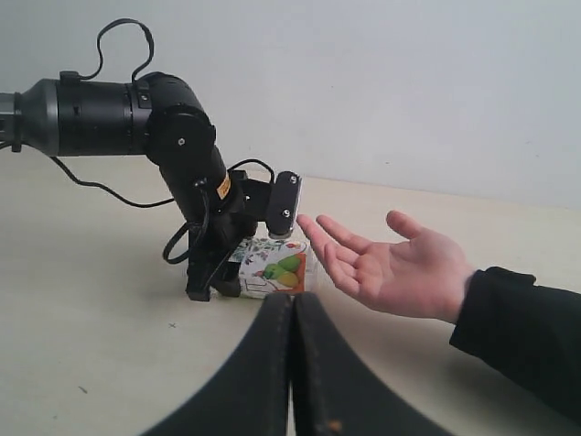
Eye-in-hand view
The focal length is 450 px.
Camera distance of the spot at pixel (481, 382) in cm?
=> approx. 44.1 centimeters
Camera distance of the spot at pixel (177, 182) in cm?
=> approx. 40.6 centimeters
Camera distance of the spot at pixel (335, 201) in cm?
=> approx. 71.8 centimeters
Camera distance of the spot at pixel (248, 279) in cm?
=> approx. 49.3 centimeters
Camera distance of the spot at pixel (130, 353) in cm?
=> approx. 48.5 centimeters
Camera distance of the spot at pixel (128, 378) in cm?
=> approx. 45.9 centimeters
